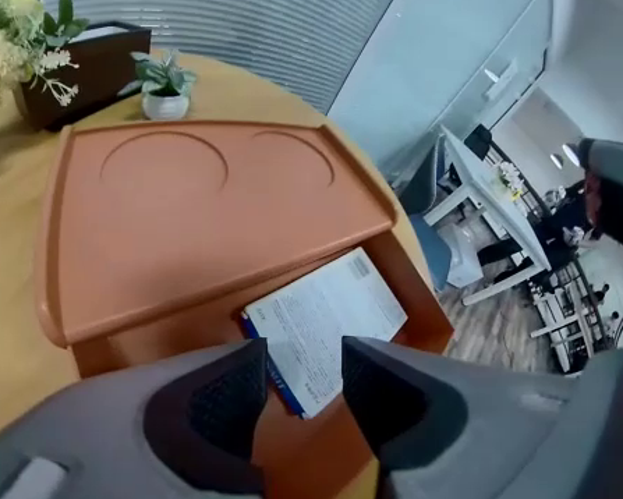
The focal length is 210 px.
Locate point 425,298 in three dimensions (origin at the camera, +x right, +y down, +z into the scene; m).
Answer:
(0.105, 0.046, 0.179)

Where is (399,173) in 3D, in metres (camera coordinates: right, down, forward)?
(0.952, -0.815, 2.097)

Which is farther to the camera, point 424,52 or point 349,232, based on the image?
point 424,52

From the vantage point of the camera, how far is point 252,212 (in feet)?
0.432

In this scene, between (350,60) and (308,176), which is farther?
(350,60)

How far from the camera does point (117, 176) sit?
3.84 inches

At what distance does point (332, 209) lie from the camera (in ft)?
0.538

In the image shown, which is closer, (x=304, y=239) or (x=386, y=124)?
(x=304, y=239)

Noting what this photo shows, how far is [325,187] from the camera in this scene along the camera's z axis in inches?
6.92

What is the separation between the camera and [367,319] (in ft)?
0.546

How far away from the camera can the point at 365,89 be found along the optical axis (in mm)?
877

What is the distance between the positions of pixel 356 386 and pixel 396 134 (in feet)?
5.608

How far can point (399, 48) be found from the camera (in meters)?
0.701

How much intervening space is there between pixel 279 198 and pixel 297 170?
4.1 cm

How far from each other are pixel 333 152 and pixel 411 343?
0.696 ft

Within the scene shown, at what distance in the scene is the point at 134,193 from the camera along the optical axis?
9.9 cm

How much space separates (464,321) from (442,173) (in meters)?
1.242

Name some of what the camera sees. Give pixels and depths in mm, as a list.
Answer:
- container (202, 232): 110 mm
- small package (325, 322): 150 mm
